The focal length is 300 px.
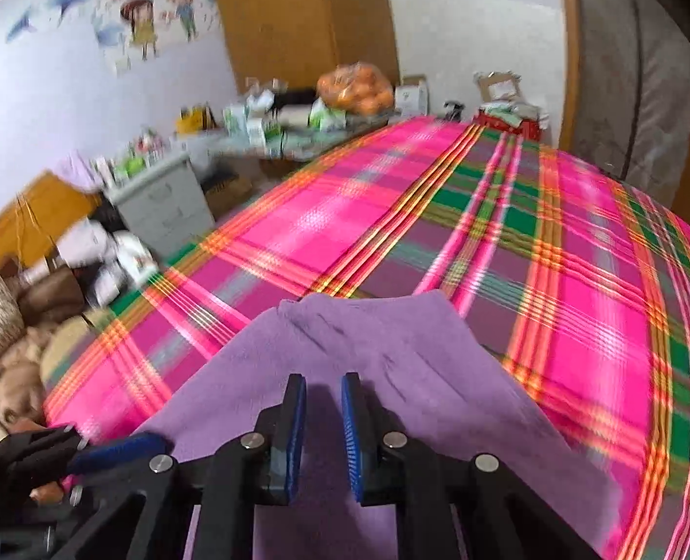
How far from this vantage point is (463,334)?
0.532 ft

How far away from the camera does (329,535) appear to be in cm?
8.5

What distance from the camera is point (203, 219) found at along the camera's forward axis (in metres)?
1.33

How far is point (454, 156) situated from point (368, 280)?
0.31 metres

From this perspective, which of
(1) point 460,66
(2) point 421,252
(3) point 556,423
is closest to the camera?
(3) point 556,423

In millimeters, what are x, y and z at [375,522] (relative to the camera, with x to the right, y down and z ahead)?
(14, 94, 89)

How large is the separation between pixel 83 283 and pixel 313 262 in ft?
3.65

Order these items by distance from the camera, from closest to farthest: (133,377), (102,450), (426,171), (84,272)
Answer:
(102,450), (133,377), (426,171), (84,272)

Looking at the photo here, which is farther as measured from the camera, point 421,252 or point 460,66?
point 460,66

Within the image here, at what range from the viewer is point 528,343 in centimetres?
17.4

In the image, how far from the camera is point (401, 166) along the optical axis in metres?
0.40

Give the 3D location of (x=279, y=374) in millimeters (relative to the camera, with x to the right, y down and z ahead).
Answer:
(-33, 49, 146)

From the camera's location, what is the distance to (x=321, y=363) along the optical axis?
0.15 metres

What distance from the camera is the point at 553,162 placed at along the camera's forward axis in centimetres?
41.5

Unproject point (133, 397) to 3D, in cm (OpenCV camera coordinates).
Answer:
(-15.9, 8.6, 17.2)

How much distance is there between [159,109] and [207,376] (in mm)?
1796

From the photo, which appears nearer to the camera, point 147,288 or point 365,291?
point 365,291

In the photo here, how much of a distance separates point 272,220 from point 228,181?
1.57 meters

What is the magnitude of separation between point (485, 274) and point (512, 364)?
85 mm

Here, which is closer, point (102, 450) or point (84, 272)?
point (102, 450)

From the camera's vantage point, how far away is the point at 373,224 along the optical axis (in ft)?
0.96

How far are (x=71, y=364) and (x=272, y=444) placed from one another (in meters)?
0.29

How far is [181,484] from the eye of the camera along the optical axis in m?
0.06
